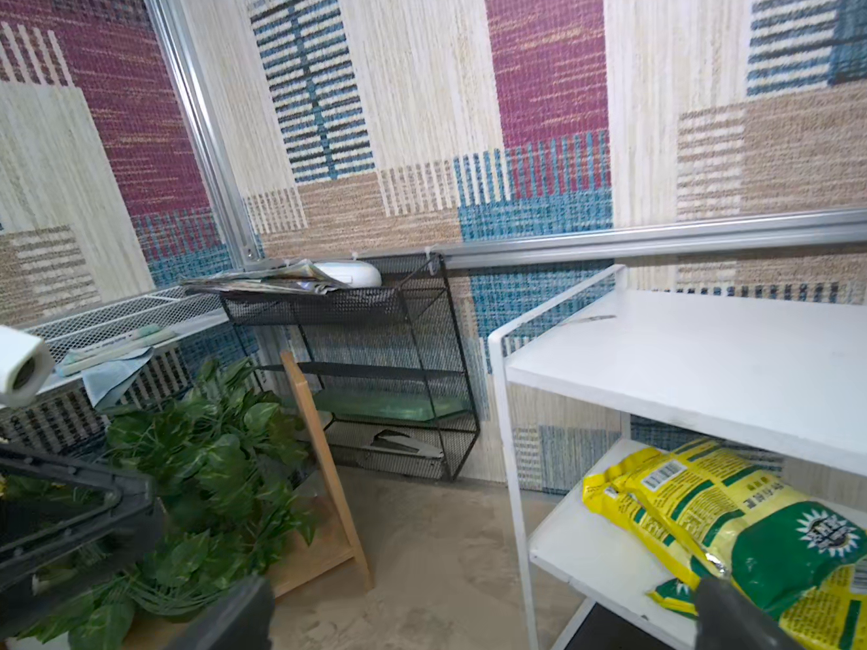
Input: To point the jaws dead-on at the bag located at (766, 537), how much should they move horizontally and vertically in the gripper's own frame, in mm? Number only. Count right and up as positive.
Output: [+199, -158]
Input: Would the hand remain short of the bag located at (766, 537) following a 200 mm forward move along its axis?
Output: Nope.
